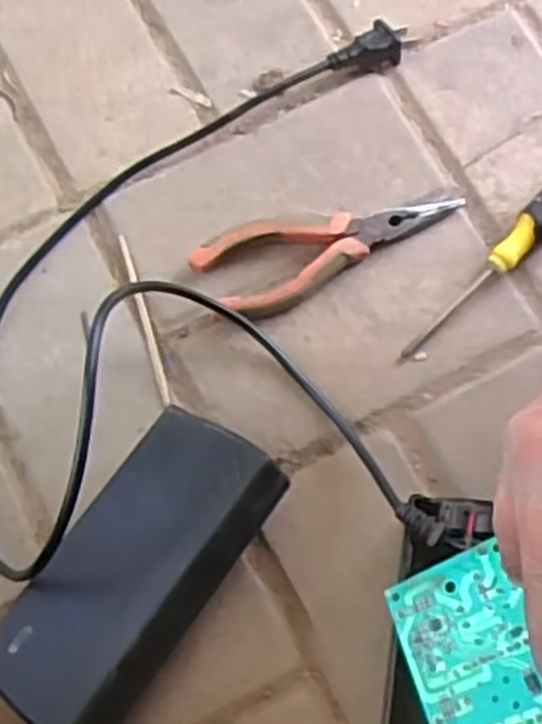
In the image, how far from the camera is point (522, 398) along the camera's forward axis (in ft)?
1.535

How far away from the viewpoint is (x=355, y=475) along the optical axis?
45.1 centimetres

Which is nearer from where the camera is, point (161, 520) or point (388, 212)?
point (161, 520)

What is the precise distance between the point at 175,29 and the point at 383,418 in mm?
288

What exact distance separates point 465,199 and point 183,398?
0.206 metres

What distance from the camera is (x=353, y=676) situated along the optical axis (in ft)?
1.360

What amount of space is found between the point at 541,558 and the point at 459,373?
0.221m

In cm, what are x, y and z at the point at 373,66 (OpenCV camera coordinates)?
(6.3, -18.2, 53.6)

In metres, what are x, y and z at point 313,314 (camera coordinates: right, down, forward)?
(0.024, -0.026, 0.483)

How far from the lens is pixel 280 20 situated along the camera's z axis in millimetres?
558

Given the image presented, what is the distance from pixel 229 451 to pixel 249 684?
12.0 cm

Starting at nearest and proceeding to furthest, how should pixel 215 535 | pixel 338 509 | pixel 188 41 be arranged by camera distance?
pixel 215 535 < pixel 338 509 < pixel 188 41

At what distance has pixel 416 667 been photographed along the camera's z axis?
0.372 meters

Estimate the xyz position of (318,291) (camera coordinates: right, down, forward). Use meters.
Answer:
(0.027, -0.040, 0.486)

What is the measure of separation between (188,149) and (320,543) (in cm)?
25.0

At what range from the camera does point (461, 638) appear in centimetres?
36.6

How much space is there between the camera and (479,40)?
54.7cm

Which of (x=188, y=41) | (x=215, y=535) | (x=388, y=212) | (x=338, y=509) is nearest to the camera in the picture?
(x=215, y=535)

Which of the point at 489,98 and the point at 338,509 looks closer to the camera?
the point at 338,509

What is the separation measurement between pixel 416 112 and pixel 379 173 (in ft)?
0.162

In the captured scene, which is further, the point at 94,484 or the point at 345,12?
the point at 345,12

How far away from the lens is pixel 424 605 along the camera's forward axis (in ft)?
1.253

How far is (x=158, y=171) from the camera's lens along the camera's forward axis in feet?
1.689
